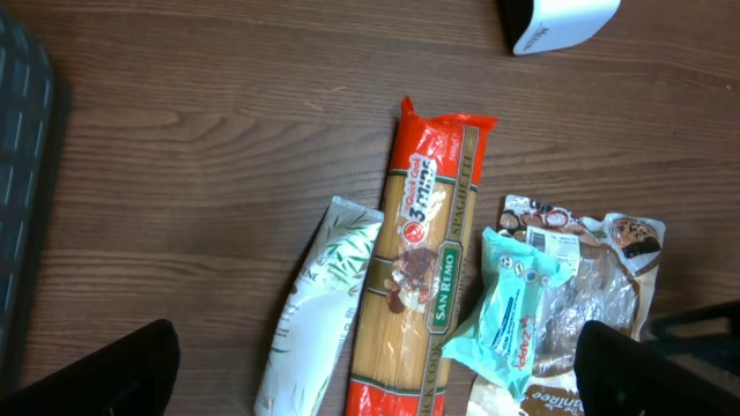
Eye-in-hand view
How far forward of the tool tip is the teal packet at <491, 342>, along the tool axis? 15.9 centimeters
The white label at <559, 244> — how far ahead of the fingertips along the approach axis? 23.1 centimeters
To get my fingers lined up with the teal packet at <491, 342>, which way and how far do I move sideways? 10.0 centimeters to the right
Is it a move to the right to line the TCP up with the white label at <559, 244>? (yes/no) Yes
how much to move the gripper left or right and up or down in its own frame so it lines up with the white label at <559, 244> 17.6 centimeters to the right; 11.2 centimeters down
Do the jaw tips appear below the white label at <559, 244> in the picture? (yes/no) Yes
